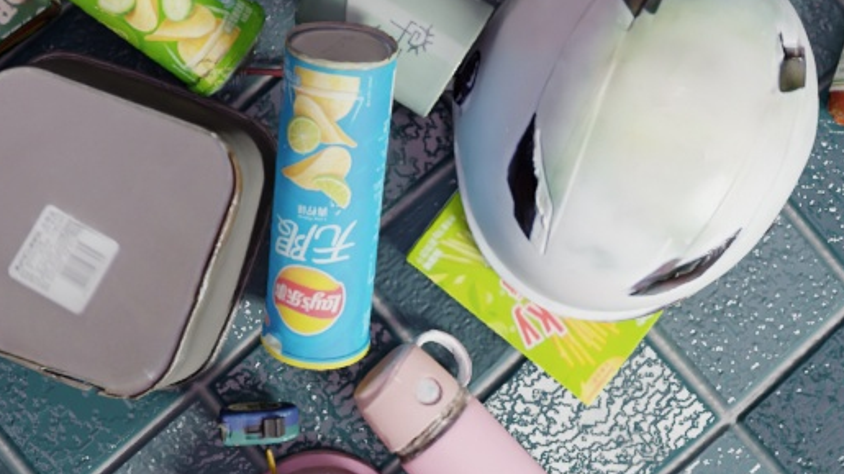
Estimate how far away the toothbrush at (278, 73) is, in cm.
101.0
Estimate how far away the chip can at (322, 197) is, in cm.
93.4
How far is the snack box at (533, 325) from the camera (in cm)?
99.9
